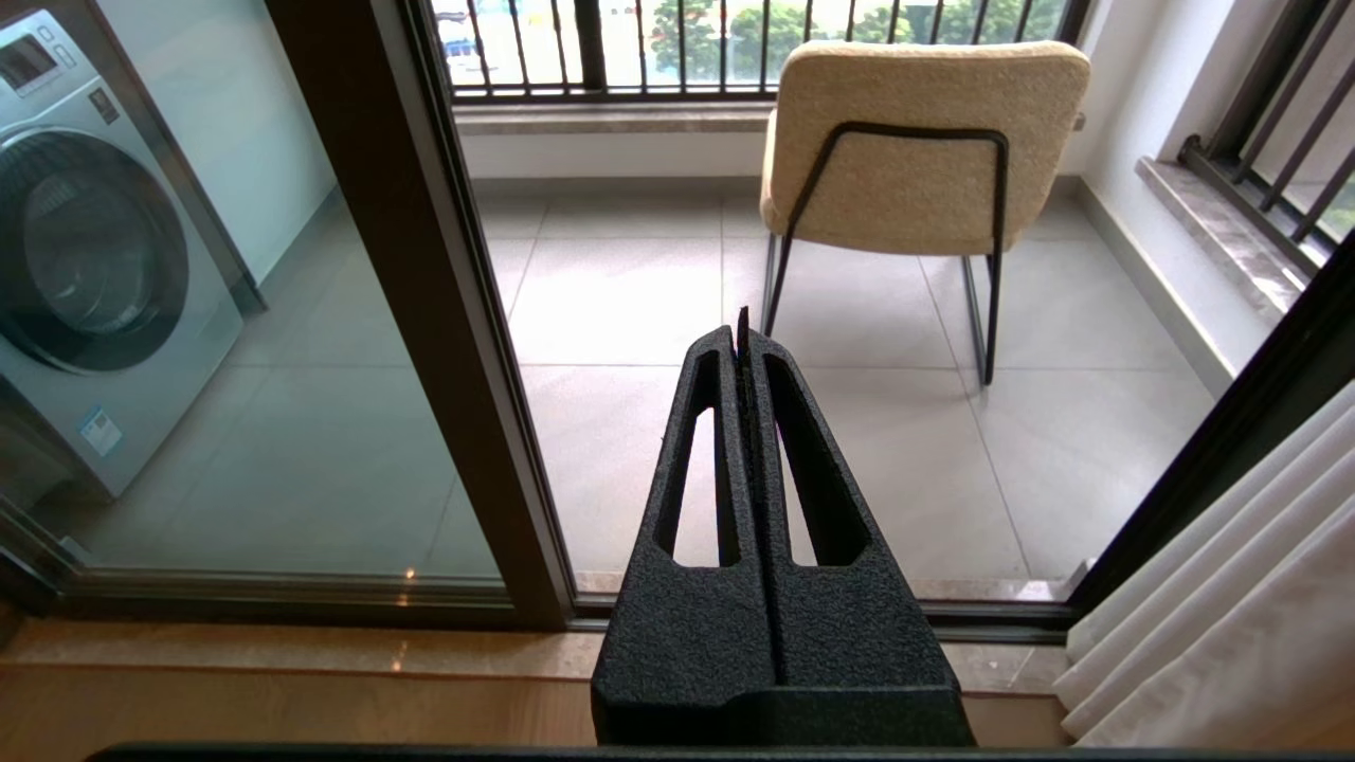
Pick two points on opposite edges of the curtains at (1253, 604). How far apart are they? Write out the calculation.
Real size ≈ 25.1 cm
Edges: (1187, 530), (1337, 699)
Apparent size = √((1337 − 1187)² + (699 − 530)²) = 226 px
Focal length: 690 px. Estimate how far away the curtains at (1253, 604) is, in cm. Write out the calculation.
Depth = focal length × real size / apparent size = 690 × 25.1 / 226 = 76.6 cm
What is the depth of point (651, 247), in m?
2.123
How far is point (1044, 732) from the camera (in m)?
1.070
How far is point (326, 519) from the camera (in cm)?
107.0
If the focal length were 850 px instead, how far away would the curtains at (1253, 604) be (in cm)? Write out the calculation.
Depth = focal length × real size / apparent size = 850 × 25.1 / 226 = 94.4 cm
